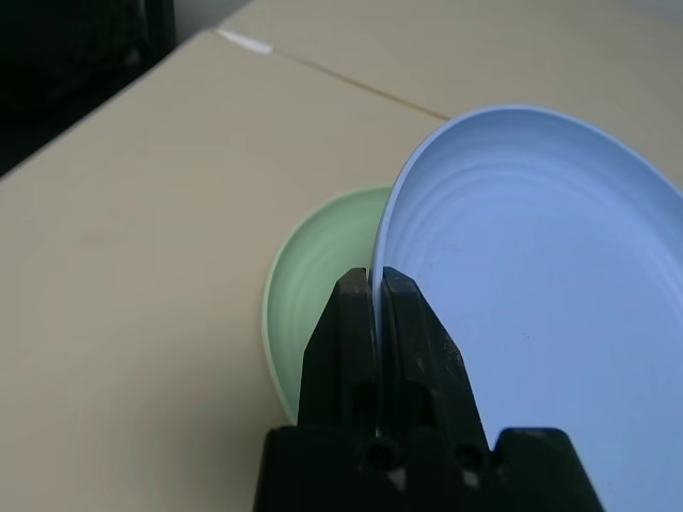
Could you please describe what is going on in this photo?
A black gripper is holding a light blue plate by its rim, tilted over a beige tabletop. A pale green plate rests on the table behind it. The top left corner is dark, and a seam runs across the table near the top.
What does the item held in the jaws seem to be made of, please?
It seems to be made of smooth plastic.
Does the pale green plate at (311, 288) or the point at (603, 374) sit farther from the camera?
The pale green plate at (311, 288) is further.
Estimate how far from the lens the point at (514, 149) is.
Somewhere near 18.0 centimeters.
how about the point at (197, 286), is it farther than 16 centimeters from the camera
Answer yes or no.
Yes
What distance separates the point at (387, 50) from the camera?
It's 43.8 centimeters away.
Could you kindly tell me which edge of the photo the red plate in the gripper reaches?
The plate is light blue, not red; it reaches the right and bottom edges.
